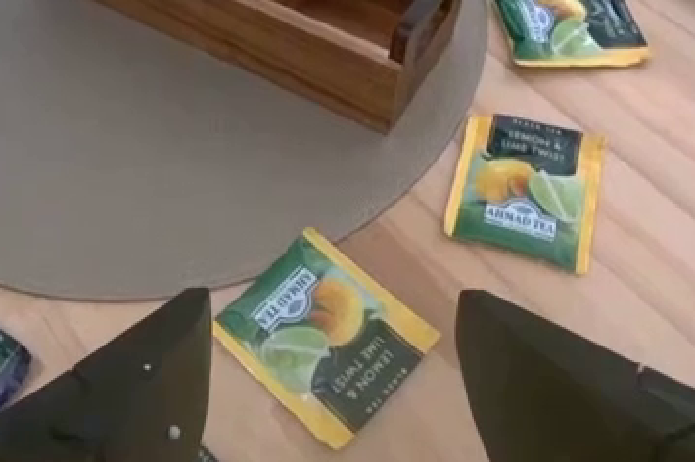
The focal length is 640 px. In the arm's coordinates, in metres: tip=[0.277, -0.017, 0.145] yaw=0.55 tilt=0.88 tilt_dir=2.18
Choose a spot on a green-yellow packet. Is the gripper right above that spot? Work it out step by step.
Green-yellow packet: pixel (327, 331)
Where the gripper would land: (337, 459)
Offset right in the image ≈ -0.002 m
Offset up in the image ≈ 0.050 m
Image right, in the arm's axes = (cos(yaw), sin(yaw)) = (cos(0.55), sin(0.55)) = (0.853, 0.523)
Image up, in the arm's axes = (-sin(yaw), cos(yaw)) = (-0.523, 0.853)
Move = offset right × image right + offset up × image up = -0.002 × (0.853, 0.523) + 0.050 × (-0.523, 0.853) = (-0.028, 0.042) m
New position = tip + move = (0.277, -0.017) + (-0.028, 0.042) = (0.249, 0.025) m
Distance to move = √((-0.028)² + 0.042²) = 0.050 m
Lined up (within 0.02 m)? 0.050 ≥ 0.02, so no
